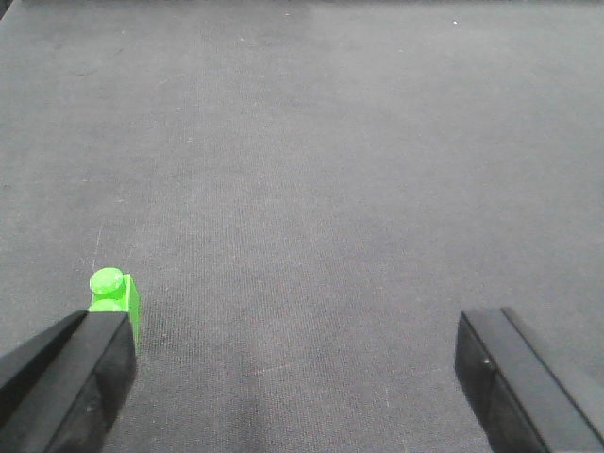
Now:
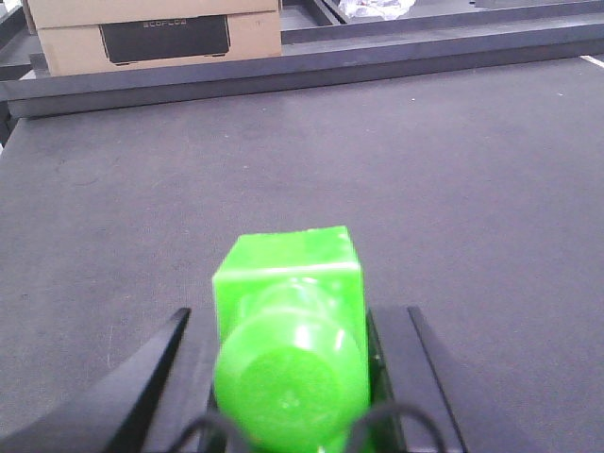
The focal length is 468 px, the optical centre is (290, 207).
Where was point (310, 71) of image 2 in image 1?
out of view
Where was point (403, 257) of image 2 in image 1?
[425, 193]
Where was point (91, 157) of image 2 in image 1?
[90, 45]
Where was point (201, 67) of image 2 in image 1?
out of view
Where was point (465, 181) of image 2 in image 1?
[503, 119]
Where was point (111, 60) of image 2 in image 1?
out of view
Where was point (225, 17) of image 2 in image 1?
out of view
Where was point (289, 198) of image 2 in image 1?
[305, 116]
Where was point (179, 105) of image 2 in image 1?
out of view
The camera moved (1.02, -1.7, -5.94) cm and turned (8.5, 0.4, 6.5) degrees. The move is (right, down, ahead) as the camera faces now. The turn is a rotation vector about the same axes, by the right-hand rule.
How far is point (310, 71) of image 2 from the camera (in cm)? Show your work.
Match in image 1: out of view, so can't triangulate
Estimated depth ≈ 99.8 cm
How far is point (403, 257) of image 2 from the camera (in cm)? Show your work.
Match in image 1: (425, 193)
Lens distortion: small
With the camera's turn undone = (425, 193) rotated by (-8.5, -0.4, -6.5) degrees = (424, 247)
Shift in x = 424 - 403 = 21 px
Pixels from centre = 424 - 290 = 134 px
Depth = (focal length * move right - pixels from centre * move ahead) / shift = (468 * 1.02 - 134 * (-5.94)) / 21 = (477.36 - (-795.96)) / 21 = 1273.32 / 21 = 60.6 cm
